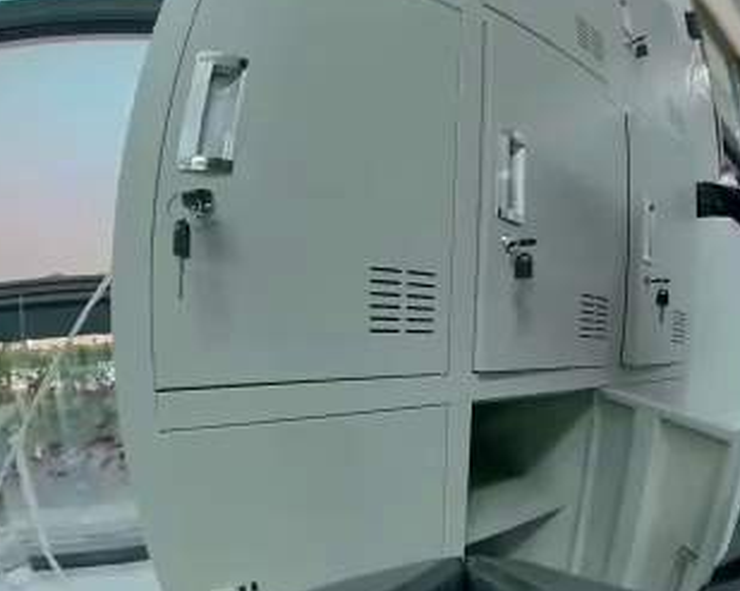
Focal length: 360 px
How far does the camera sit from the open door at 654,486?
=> From the lens, the open door at 654,486 is about 33.7 centimeters away.
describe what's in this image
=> A bank of light grey lockers with keys hanging from the locks stands beside a window, with one lower compartment open and dark gripper fingers at the bottom edge.
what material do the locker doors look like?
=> They look like painted sheet metal.
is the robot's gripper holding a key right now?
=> No, it isn't.
